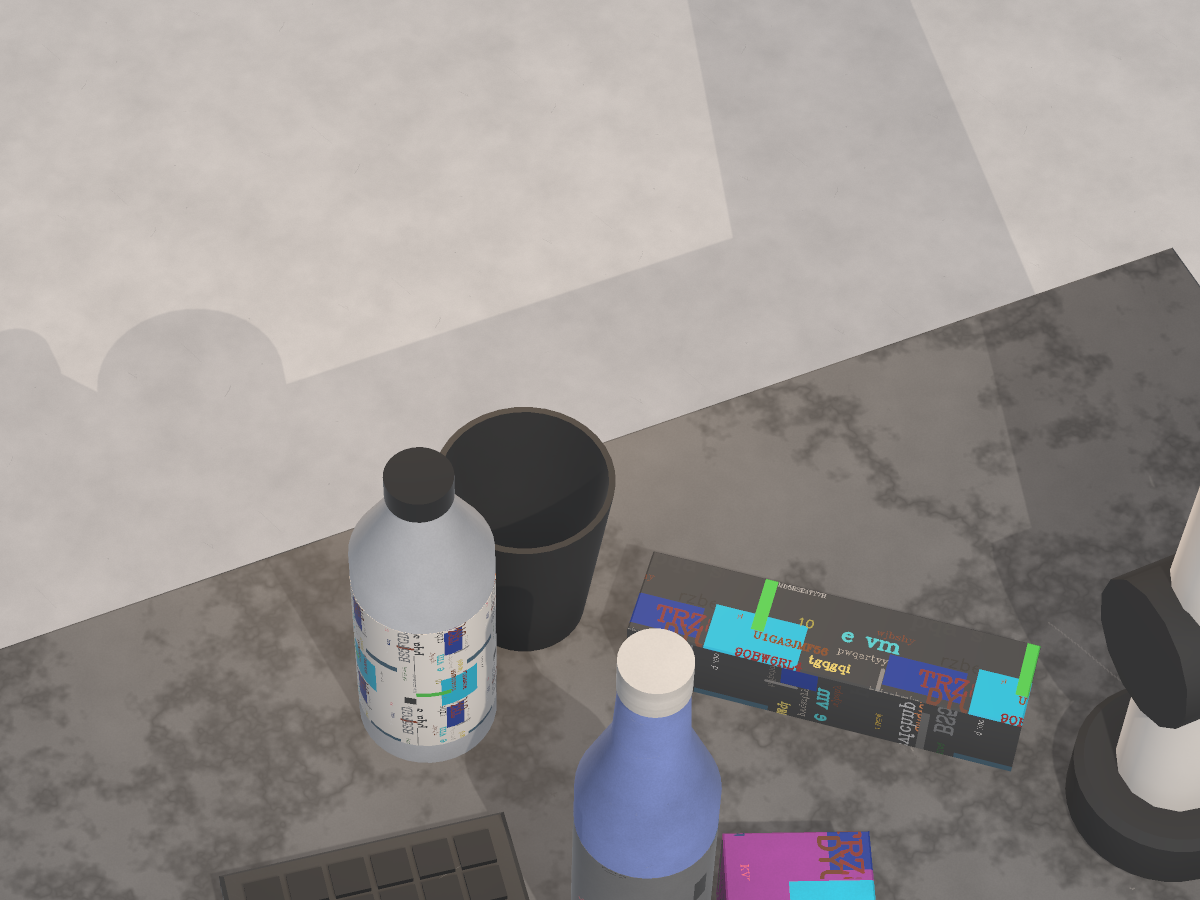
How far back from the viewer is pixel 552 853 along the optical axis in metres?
1.419

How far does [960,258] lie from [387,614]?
116.3 cm

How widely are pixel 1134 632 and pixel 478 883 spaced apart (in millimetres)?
308

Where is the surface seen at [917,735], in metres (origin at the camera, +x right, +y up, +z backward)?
(0.146, -0.131, -1.447)

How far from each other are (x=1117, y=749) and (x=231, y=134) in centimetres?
126.3

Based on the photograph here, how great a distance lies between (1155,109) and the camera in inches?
99.70

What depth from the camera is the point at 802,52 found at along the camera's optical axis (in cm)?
256.2

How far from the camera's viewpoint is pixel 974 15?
2591 mm

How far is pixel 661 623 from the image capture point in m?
1.446

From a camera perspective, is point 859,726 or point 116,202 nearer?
point 859,726

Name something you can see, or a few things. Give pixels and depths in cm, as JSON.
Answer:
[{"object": "cup", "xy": [536, 505], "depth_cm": 148.9}]

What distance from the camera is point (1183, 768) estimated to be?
137.0 centimetres

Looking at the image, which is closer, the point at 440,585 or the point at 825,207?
the point at 440,585

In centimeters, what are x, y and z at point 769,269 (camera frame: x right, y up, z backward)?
(13.0, 13.9, -242.3)

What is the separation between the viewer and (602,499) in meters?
1.439

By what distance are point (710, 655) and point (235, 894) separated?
0.241 meters

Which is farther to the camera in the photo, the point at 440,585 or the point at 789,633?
the point at 789,633

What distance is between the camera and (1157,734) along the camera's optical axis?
1.360 meters
